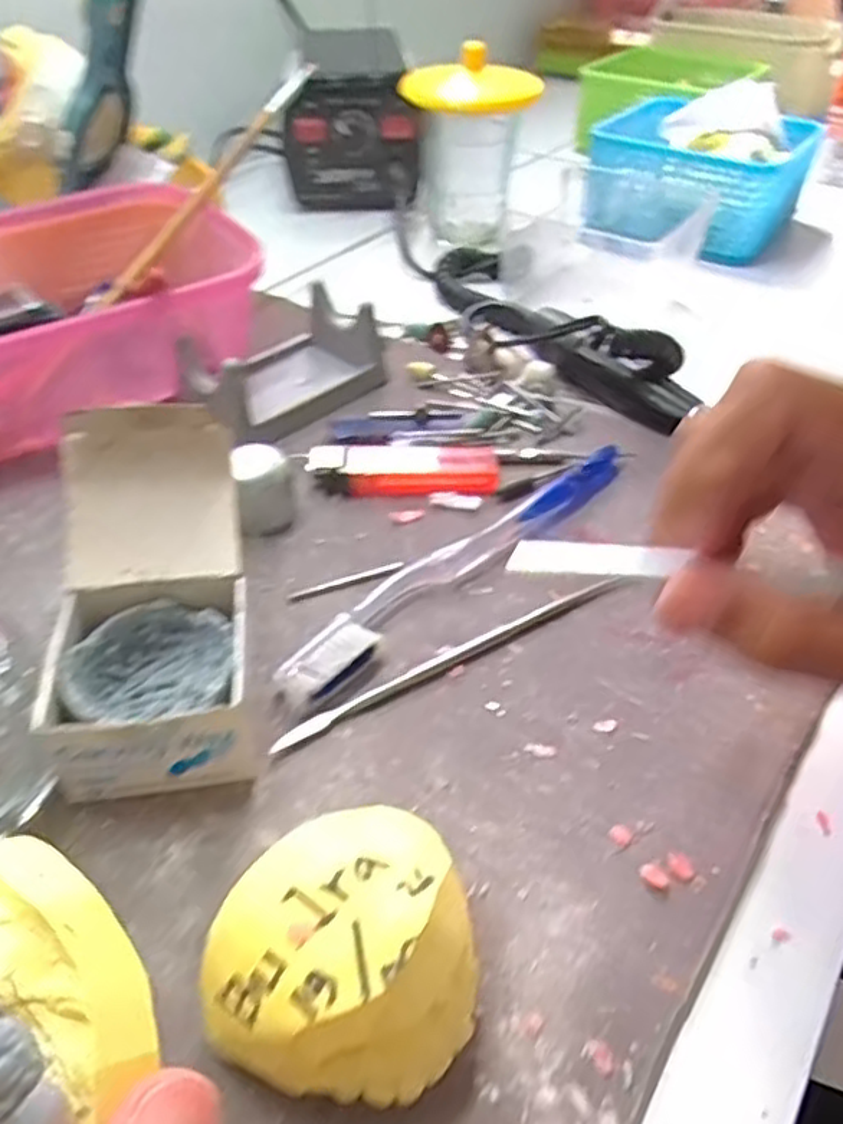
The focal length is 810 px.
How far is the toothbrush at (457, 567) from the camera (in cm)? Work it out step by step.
Opposite edges: (281, 697), (613, 446)
Actual size across the line of sight ≈ 16.1 cm
Size in pixels = √((613 - 281)² + (697 - 446)²) = 416 px
Distance from the camera = focal length × actual size / size in pixels = 810 × 16.1 / 416 = 31.3 cm
